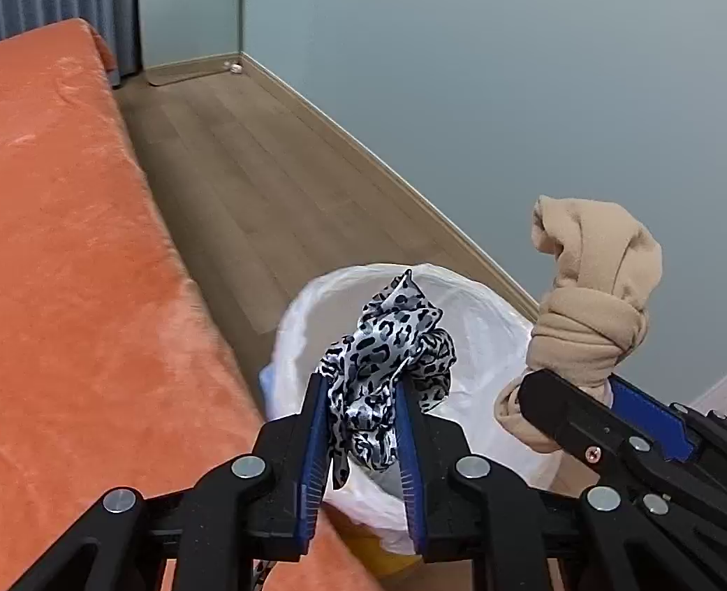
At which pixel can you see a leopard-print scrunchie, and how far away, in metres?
(390, 353), 0.117 metres

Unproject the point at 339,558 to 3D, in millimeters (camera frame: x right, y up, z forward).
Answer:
(-17, -193, 273)

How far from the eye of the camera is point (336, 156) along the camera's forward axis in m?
1.431

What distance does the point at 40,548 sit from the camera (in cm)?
21.0

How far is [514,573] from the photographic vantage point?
5.2 cm

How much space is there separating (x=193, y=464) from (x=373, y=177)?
119.2cm

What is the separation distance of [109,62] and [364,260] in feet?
3.622

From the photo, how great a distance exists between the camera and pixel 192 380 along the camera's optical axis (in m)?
0.336

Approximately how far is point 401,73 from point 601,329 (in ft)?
3.845

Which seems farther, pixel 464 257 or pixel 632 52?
pixel 464 257

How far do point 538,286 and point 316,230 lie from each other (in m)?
0.616

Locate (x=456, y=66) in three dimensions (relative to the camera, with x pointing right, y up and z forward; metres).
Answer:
(0.235, 0.572, 0.952)

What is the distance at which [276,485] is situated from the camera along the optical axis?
0.077 meters

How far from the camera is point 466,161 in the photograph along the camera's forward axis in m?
1.061

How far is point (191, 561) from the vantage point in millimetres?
53

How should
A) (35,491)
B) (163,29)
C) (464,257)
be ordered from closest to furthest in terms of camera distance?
(35,491) < (464,257) < (163,29)

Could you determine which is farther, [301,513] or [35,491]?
[35,491]

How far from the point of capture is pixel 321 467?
9.2 centimetres
